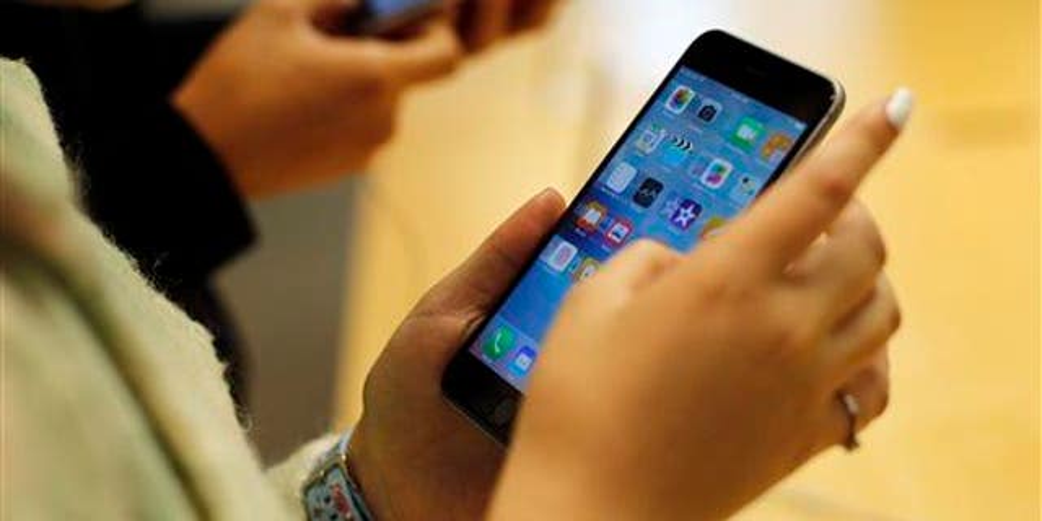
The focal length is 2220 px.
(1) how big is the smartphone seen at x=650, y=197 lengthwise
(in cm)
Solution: 13.6
